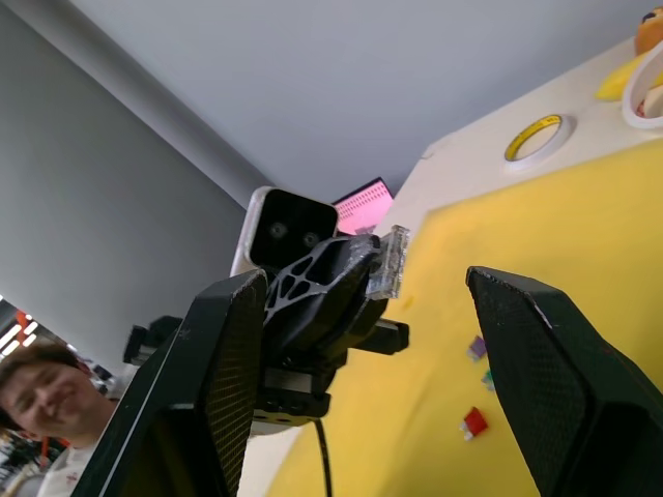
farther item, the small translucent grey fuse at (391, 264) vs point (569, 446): small translucent grey fuse at (391, 264)
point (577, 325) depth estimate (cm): 6.9
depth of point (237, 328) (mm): 76
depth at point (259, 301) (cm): 9.5
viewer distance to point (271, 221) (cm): 19.6
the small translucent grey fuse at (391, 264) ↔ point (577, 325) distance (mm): 48
